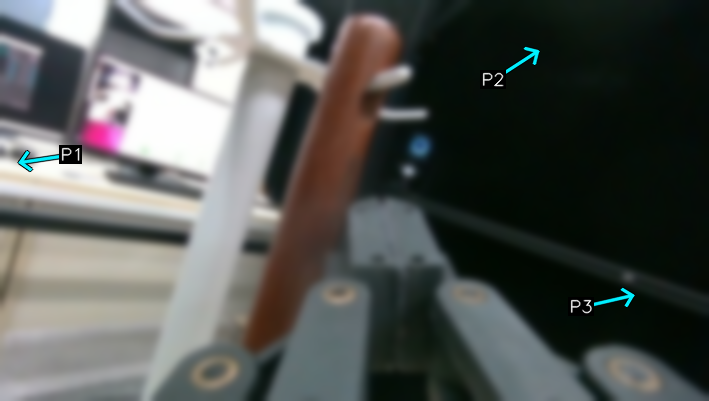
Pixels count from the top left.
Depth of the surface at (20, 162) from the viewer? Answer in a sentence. That's 113.1 cm.
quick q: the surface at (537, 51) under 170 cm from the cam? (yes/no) yes
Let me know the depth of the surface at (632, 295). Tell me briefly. Roughly 94.3 cm from the viewpoint.
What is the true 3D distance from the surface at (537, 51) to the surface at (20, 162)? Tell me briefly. Roughly 156.8 cm in a straight line.
